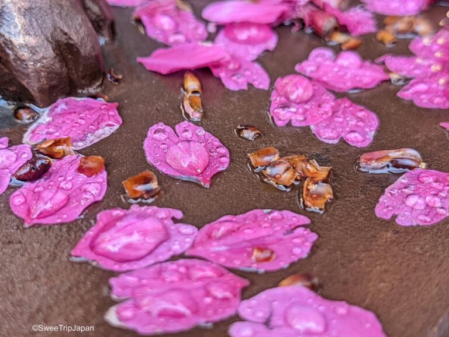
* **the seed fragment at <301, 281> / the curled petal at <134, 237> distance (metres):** 0.02
